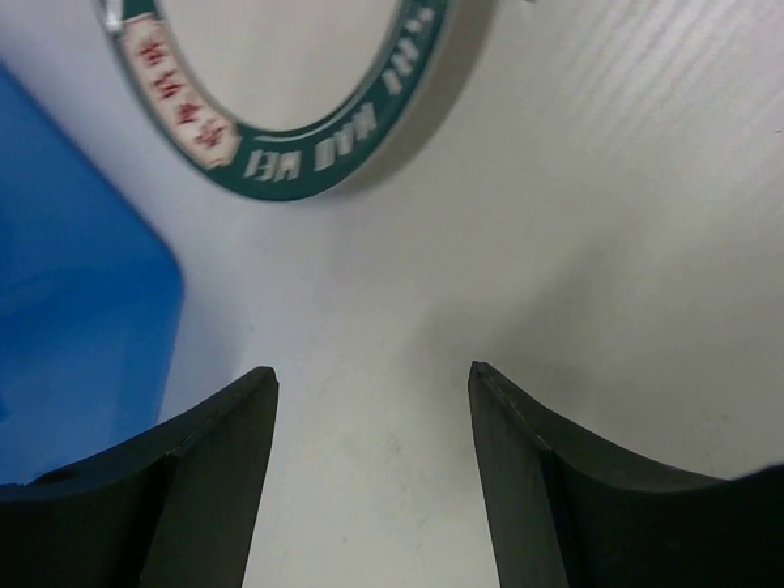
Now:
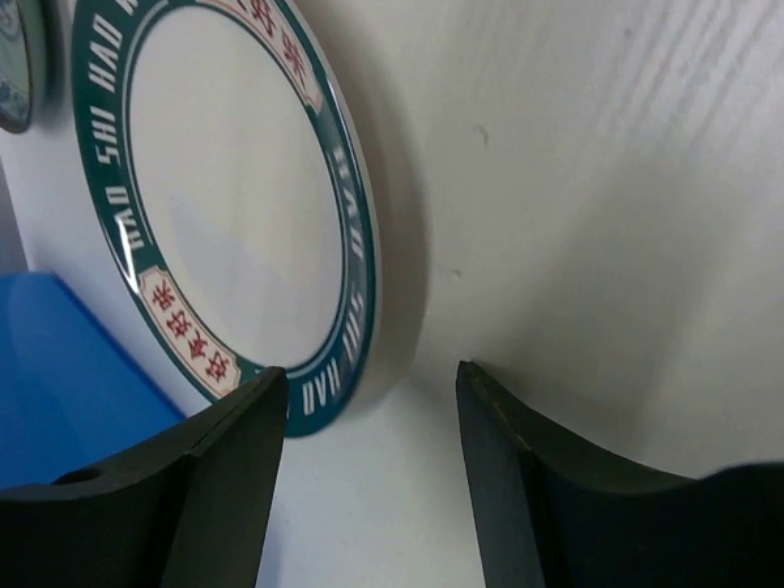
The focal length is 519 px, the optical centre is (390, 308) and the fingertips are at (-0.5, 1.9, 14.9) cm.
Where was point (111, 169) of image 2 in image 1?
out of view
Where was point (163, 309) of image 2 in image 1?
[150, 65]
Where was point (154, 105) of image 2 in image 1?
out of view
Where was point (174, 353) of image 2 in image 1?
[155, 117]
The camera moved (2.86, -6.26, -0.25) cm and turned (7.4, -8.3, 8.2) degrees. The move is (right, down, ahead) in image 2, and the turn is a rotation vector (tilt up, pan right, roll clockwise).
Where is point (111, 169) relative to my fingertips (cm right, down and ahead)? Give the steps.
In image 1: out of view, so can't triangulate
Estimated depth ≈ 24.3 cm
Right of the camera ≈ -13.2 cm
Down from the camera ≈ -6.6 cm
From the fingertips = (right, down, depth) − fingertips = (-13.2, -6.6, 24.3) − (-0.5, 1.9, 14.9) = (-12.7, -8.5, 9.4) cm
Between the fingers? no
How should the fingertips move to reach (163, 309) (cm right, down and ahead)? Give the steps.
In image 1: (150, 65)
Lens distortion: small
Corrected for the turn = (150, 65) rotated by (-7.4, 8.3, -8.2) degrees = (220, 181)
Shift in y = 181 − 309 = -128 px
Pixels from centre = 181 − 308 = -127 px
Depth = (focal length × move down − pixels from centre × move ahead) ÷ shift = (519 × (-6.26) − (-127) × (-0.25)) ÷ (-128) = (-3248.94 − 31.75) ÷ (-128) = -3280.69 ÷ (-128) = 25.6 cm
Right of the camera = (x − centre x) × depth ÷ focal length = (163 − 390) × 25.6 ÷ 519 = -11.2 cm
Down from the camera = (y − centre y) × depth ÷ focal length = (309 − 308) × 25.6 ÷ 519 = 0.0 cm
From the fingertips = (right, down, depth) − fingertips = (-11.2, 0.0, 25.6) − (-0.5, 1.9, 14.9) = (-10.7, -1.9, 10.7) cm
Between the fingers? no
